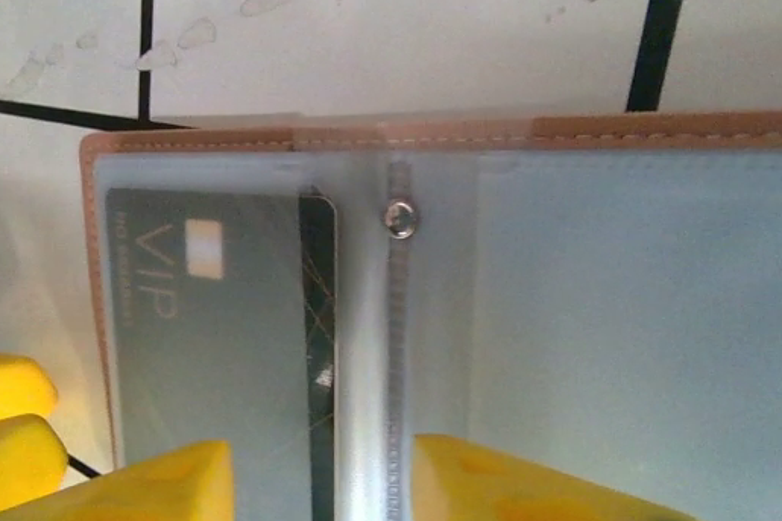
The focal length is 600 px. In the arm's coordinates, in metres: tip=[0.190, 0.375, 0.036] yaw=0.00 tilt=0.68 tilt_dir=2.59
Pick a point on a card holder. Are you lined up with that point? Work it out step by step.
Card holder: at (565, 289)
Where the gripper would land if lowered vertically: (383, 423)
Offset right in the picture ≈ 0.031 m
Offset up in the picture ≈ 0.028 m
Picture right, in the arm's axes = (cos(yaw), sin(yaw)) = (cos(0.00), sin(0.00)) = (1.000, 0.000)
Picture up, in the arm's axes = (-sin(yaw), cos(yaw)) = (0.000, 1.000)
Move = offset right × picture right + offset up × picture up = 0.031 × (1.000, 0.000) + 0.028 × (0.000, 1.000) = (0.031, 0.028) m
Goal = tip + move = (0.190, 0.375) + (0.031, 0.028) = (0.221, 0.403) m
Distance to move = √(0.031² + 0.028²) = 0.042 m
Lined up (within 0.02 m)? 0.042 ≥ 0.02, so no
